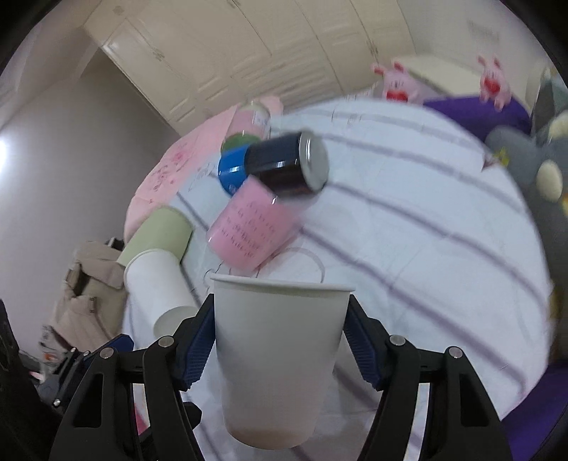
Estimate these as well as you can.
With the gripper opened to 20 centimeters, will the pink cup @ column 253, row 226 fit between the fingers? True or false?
True
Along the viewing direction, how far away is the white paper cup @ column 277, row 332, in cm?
The camera sees the white paper cup @ column 277, row 332 at a depth of 8.3 centimeters.
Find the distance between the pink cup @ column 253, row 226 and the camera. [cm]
From where the picture was taken, the pink cup @ column 253, row 226 is about 17.0 centimeters away.
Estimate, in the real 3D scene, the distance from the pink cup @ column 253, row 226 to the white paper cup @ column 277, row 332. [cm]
The straight-line distance between the pink cup @ column 253, row 226 and the white paper cup @ column 277, row 332 is 10.1 centimeters.
